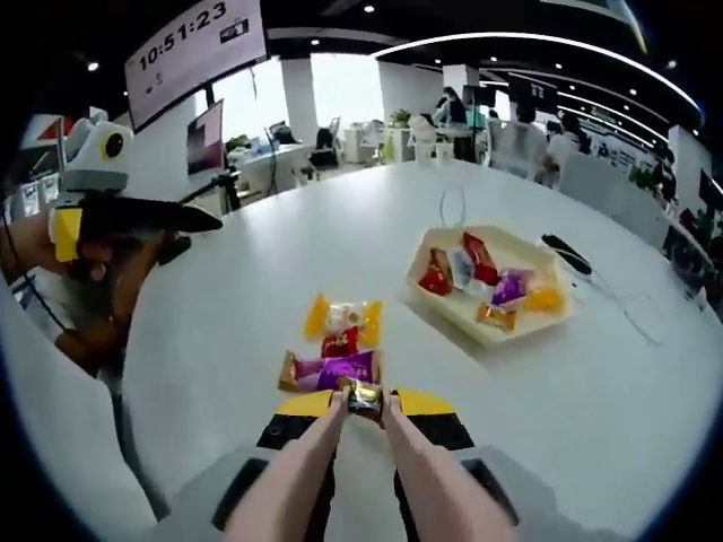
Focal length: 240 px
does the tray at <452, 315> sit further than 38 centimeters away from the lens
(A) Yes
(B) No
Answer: (B) No
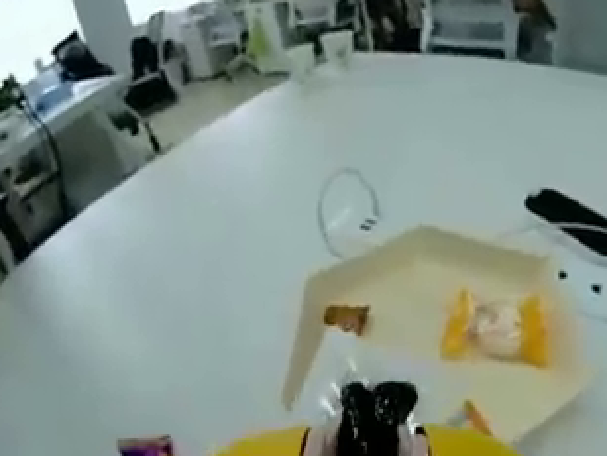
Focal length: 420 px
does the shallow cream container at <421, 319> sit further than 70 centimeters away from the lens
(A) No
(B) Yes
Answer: (A) No
